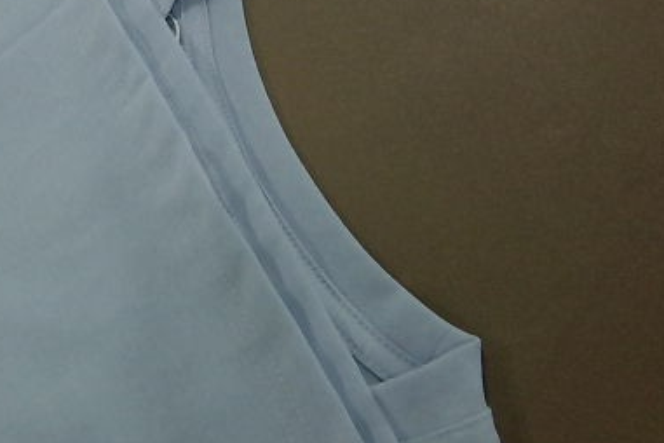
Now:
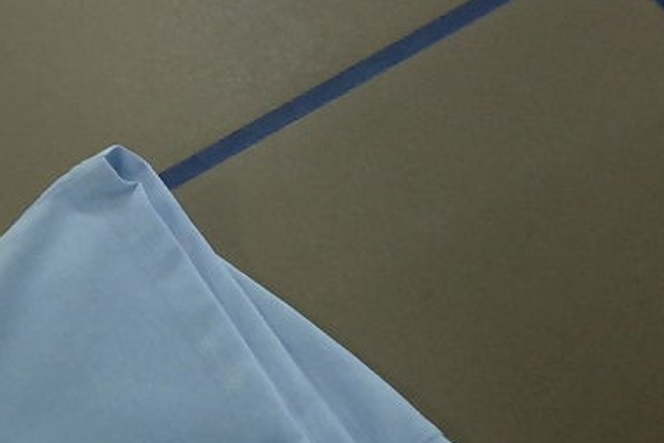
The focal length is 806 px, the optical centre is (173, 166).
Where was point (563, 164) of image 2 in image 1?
out of view
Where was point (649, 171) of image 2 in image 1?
out of view
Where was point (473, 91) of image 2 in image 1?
out of view
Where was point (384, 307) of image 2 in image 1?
[377, 160]
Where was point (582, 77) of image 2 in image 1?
out of view
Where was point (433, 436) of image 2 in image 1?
[410, 310]
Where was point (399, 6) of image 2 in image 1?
out of view
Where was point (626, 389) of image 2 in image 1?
out of view
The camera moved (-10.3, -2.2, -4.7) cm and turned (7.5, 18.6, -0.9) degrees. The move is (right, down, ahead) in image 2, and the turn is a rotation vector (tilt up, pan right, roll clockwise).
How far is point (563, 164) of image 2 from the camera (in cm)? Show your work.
Match in image 1: out of view, so can't triangulate
Depth ~ 32.5 cm
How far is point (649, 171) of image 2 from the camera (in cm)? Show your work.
Match in image 1: out of view, so can't triangulate
Depth ~ 31.8 cm
